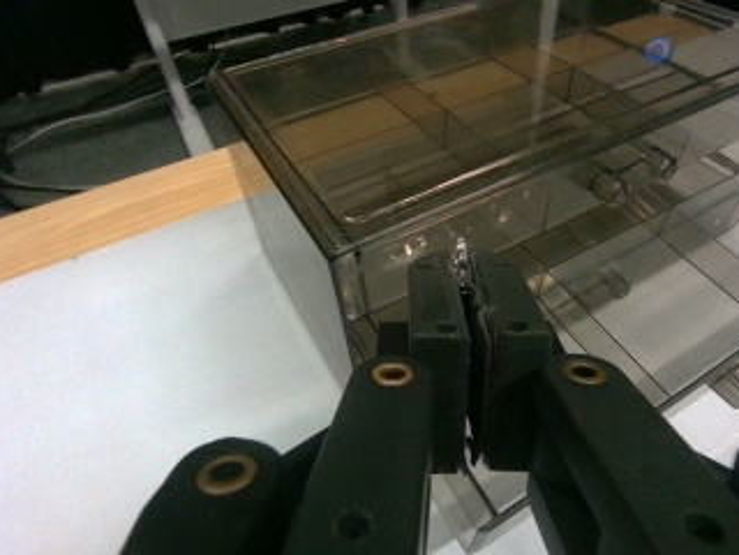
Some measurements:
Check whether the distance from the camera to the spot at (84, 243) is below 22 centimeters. No
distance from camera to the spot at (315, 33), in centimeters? 195.9 centimeters from the camera.
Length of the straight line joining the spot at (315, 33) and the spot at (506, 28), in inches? About 75.4 inches apart.
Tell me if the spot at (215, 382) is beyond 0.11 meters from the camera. Yes
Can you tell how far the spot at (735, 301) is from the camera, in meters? I'd estimate 0.235 meters.
